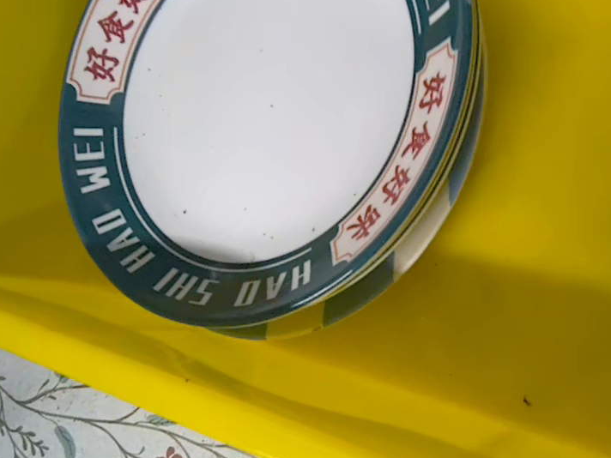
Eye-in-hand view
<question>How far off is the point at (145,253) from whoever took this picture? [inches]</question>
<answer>about 11 inches</answer>
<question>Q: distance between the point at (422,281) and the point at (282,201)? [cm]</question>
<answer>about 7 centimeters</answer>
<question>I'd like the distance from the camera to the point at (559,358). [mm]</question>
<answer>about 208 millimeters</answer>
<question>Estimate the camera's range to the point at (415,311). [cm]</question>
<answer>about 24 centimeters</answer>
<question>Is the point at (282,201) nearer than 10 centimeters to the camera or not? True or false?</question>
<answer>false</answer>
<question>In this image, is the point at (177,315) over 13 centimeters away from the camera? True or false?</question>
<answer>true</answer>
